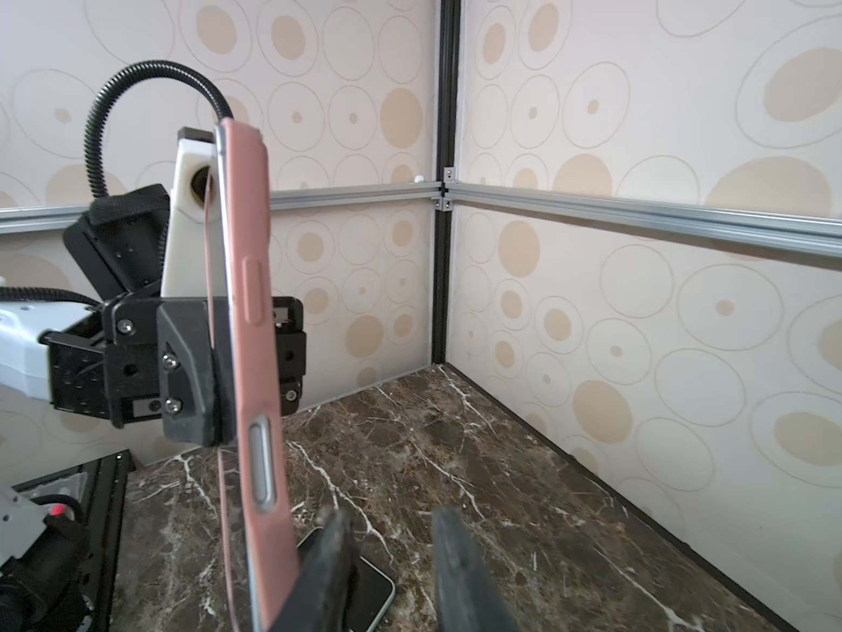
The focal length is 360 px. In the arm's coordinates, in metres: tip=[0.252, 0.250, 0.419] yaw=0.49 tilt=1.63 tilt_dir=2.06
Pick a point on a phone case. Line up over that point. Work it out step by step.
Phone case: at (247, 313)
Where the gripper would land: below the picture
Gap right in the picture ~ -0.037 m
Gap up in the picture ~ 0.021 m
Picture right, in the arm's axes = (cos(yaw), sin(yaw)) = (cos(0.49), sin(0.49)) = (0.882, 0.471)
Picture up, in the arm's axes = (-sin(yaw), cos(yaw)) = (-0.471, 0.882)
Move = gap right * picture right + gap up * picture up = -0.037 * (0.882, 0.471) + 0.021 * (-0.471, 0.882) = (-0.043, 0.001) m
New position = tip + move = (0.252, 0.250) + (-0.043, 0.001) = (0.209, 0.251) m
Distance to move = sqrt((-0.043)**2 + 0.001**2) = 0.043 m
Lined up before moving (within 0.02 m)? 0.043 >= 0.02, so no
